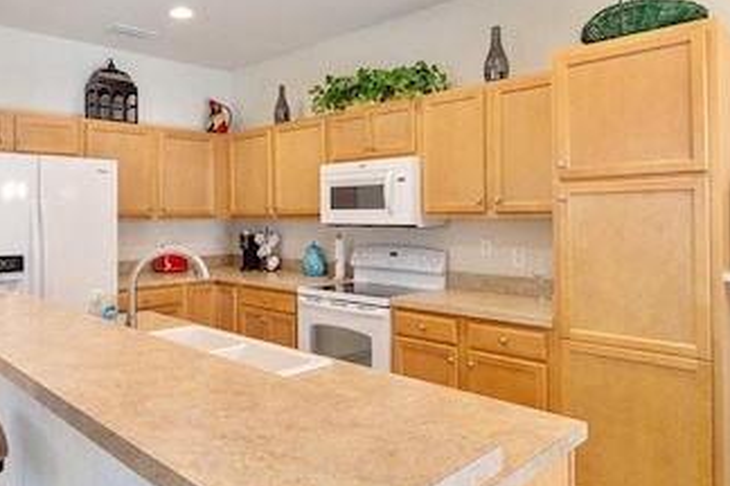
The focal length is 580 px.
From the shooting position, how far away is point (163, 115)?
4.76 m

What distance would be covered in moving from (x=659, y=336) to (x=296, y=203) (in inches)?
101

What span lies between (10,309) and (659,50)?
2.71 metres

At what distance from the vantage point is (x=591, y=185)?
2.69 meters

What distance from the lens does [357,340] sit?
3580 mm

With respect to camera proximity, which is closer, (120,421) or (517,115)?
(120,421)

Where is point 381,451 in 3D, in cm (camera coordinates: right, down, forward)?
(1, 28, 80)

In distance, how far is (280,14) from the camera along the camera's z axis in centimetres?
382

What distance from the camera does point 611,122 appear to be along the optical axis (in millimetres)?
2610

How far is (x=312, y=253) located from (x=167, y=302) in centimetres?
115

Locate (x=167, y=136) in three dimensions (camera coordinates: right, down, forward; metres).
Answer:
(-1.64, -0.89, 4.51)

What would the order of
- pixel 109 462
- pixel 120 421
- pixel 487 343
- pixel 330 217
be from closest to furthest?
pixel 120 421 → pixel 109 462 → pixel 487 343 → pixel 330 217

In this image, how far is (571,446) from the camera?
122 centimetres

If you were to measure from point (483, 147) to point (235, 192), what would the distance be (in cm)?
233

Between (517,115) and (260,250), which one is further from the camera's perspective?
(260,250)

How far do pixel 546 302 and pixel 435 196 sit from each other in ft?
2.78

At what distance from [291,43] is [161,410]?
4054mm

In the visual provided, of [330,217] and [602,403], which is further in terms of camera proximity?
[330,217]

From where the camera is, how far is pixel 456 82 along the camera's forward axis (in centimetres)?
378

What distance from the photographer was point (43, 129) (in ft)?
12.3

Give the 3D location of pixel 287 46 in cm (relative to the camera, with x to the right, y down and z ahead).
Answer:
(-66, -161, 458)

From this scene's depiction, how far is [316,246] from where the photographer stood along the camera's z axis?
4.49m

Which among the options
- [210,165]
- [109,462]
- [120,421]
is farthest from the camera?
[210,165]
